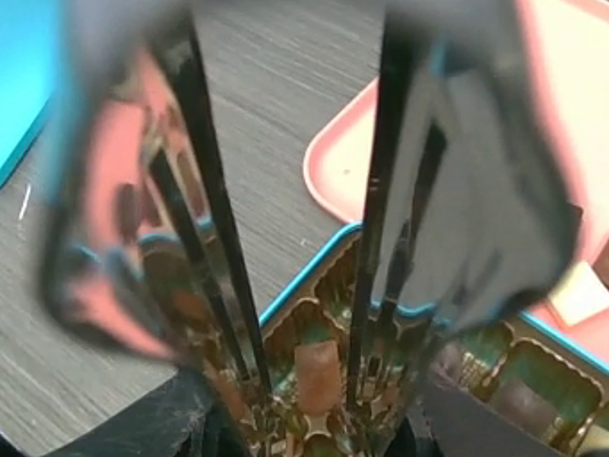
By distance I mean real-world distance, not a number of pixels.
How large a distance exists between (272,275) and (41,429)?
5.46 inches

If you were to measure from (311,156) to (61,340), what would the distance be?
16.7 centimetres

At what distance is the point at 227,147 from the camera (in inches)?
16.59

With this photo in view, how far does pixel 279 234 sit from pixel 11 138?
0.609ft

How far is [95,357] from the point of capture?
36.3 cm

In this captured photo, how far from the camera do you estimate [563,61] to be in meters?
0.422

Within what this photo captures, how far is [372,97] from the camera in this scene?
41.5cm

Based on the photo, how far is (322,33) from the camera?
0.458 meters

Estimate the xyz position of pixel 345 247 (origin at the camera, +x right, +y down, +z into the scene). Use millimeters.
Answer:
(19, 9, 324)

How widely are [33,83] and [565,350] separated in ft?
1.199

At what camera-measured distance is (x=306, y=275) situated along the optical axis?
311mm

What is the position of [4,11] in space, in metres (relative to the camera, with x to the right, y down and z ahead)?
(-0.208, -0.151, 0.500)

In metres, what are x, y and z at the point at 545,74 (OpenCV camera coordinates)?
(0.132, -0.084, 0.381)

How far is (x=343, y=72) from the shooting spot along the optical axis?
1.443 feet

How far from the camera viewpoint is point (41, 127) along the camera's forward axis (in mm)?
443

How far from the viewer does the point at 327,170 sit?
0.401 m

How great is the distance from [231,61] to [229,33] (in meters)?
0.025
